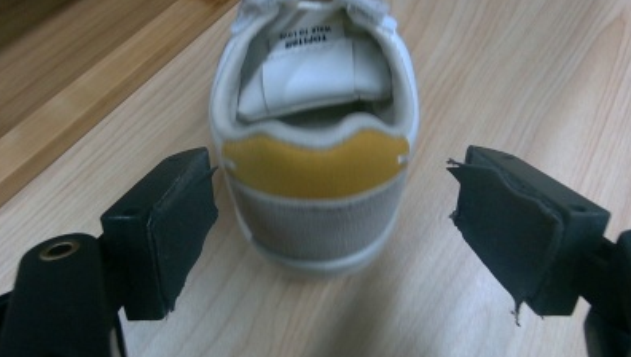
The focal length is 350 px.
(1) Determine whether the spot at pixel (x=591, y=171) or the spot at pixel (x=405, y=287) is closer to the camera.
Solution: The spot at pixel (x=405, y=287)
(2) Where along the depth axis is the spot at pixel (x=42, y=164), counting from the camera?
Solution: 15.8 cm
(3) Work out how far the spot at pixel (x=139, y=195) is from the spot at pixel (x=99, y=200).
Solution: 9.2 cm
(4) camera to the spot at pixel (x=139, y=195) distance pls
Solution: 7.8 cm
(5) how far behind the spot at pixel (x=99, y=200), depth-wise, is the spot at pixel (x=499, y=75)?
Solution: 3.1 cm
